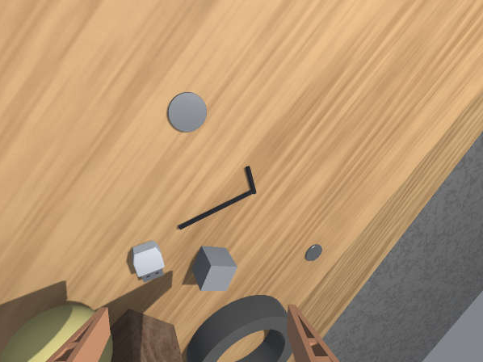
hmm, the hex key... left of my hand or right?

Right

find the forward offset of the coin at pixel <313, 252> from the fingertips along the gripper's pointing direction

5.1 inches

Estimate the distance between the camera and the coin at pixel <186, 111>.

6.0 inches

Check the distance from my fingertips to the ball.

3.4 inches

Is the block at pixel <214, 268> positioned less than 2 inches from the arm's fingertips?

Nope

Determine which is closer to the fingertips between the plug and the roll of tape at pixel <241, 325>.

The plug

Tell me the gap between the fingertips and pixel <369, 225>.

9.0 inches

